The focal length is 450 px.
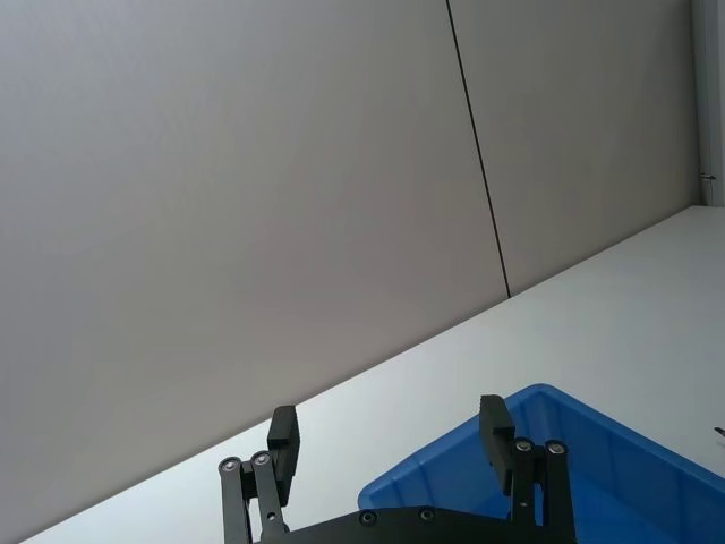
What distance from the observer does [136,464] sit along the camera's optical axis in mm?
504

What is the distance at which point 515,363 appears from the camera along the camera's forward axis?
0.519 metres

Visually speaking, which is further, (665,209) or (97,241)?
(665,209)

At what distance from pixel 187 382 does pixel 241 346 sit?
0.072 m

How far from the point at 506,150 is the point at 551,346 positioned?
0.277 metres

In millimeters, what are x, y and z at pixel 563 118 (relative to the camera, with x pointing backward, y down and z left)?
(-652, -215, -293)

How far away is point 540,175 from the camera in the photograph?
65.7cm

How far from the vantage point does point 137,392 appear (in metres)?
0.491

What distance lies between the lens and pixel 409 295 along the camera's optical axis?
0.609 meters

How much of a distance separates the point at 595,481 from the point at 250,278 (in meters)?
0.387

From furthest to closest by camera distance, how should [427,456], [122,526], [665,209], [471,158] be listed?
[665,209] → [471,158] → [122,526] → [427,456]

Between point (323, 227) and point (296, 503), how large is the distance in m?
0.299

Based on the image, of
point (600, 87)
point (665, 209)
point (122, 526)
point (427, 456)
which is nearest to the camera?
point (427, 456)

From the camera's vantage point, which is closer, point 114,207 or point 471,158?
point 114,207

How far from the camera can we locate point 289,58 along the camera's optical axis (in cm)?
49.8

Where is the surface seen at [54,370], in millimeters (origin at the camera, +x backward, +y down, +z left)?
(-455, 108, 318)

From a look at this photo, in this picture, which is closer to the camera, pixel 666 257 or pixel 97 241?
pixel 97 241

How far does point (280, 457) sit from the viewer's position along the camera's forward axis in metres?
0.155

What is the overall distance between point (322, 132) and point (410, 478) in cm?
38.2

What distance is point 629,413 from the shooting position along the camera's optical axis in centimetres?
39.9

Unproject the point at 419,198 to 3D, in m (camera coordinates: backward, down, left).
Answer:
(-0.590, -0.087, -0.073)

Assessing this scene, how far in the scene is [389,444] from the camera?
0.449 m

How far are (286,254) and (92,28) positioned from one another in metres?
0.293
